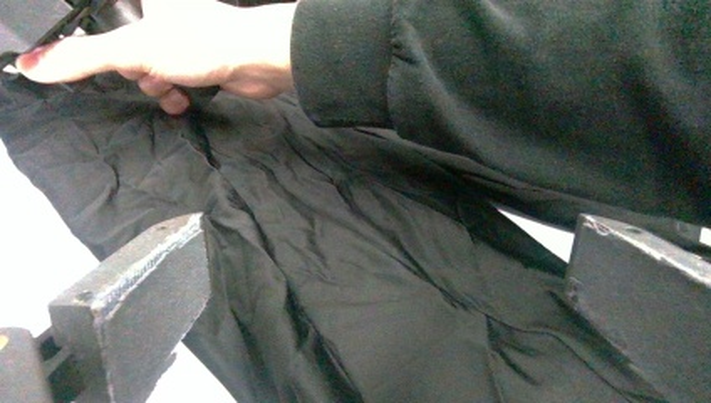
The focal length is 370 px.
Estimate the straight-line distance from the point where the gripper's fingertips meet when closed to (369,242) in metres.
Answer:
0.097

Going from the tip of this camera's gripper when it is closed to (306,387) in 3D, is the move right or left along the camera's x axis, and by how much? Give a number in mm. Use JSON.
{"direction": "left", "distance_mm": 27}

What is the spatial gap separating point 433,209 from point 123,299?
0.650 ft

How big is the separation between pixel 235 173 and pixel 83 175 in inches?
3.39

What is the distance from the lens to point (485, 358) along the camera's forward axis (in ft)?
0.538

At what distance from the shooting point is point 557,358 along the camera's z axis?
16.8 cm

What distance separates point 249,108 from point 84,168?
0.121m

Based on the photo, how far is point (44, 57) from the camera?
0.671 feet

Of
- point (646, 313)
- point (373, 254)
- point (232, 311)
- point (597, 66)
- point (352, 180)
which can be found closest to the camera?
point (646, 313)

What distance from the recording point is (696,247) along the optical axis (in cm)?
25.2

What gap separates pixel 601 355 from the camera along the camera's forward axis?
175 millimetres

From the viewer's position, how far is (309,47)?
186mm

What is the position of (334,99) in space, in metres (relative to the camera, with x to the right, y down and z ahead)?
(-0.011, -0.054, 0.195)

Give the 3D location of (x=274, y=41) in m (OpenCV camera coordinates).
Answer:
(-0.044, -0.087, 0.196)

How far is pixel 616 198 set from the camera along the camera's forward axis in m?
0.168

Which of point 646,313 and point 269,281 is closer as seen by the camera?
point 646,313

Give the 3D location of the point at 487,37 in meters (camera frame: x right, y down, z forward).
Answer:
(0.055, -0.069, 0.152)

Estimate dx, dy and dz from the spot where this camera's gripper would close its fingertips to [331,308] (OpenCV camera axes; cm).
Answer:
(-2.1, 4.4, 6.1)

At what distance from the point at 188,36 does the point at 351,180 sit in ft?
0.418

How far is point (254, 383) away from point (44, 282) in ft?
0.357

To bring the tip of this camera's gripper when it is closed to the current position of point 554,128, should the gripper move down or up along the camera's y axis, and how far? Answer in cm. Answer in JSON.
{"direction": "up", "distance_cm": 4.0}

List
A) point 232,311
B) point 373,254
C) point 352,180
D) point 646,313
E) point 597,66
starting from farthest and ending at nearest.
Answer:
point 352,180, point 373,254, point 232,311, point 597,66, point 646,313

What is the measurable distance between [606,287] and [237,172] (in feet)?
0.683

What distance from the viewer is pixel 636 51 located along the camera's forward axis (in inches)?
5.23

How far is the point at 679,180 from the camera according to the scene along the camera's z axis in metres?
0.149

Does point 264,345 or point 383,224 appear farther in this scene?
point 383,224

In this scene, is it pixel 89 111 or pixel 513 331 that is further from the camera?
pixel 89 111
